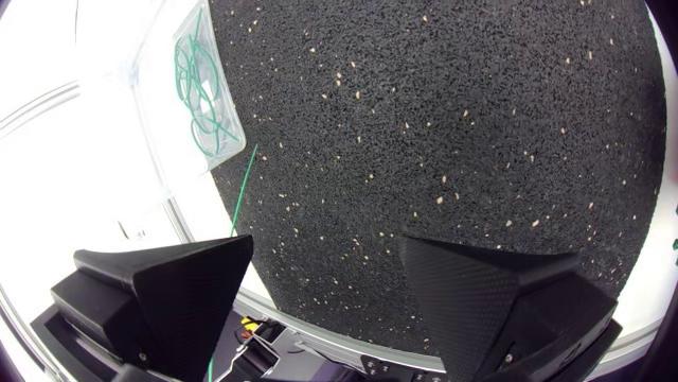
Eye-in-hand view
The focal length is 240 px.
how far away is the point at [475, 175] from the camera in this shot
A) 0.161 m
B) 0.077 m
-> A)
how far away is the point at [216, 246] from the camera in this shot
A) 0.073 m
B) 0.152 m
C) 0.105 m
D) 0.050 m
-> A)
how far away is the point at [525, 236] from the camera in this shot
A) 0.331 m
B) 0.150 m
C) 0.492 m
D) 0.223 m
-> B)
